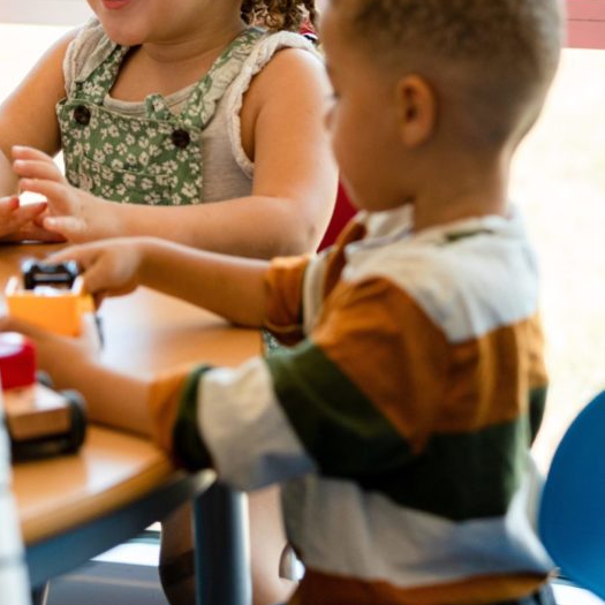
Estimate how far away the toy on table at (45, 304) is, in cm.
273.2
